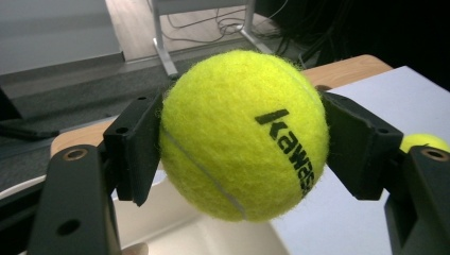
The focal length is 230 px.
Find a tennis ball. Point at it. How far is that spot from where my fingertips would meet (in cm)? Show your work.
Where the fingertips would meet: pixel (234, 117), depth ≈ 10.8 cm
Tennis ball: pixel (244, 129), depth ≈ 5.9 cm
Forward = object depth − fingertip depth = 5.9 − 10.8 = -4.9 cm
Right of the fingertips ≈ 0.0 cm
Down from the fingertips ≈ 0.5 cm
Distance = √(forward² + right² + down²) = √((-4.9)² + 0.0² + 0.5²) = 4.9 cm
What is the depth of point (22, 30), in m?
1.249
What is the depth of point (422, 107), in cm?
48.4
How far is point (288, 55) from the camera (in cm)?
188.2
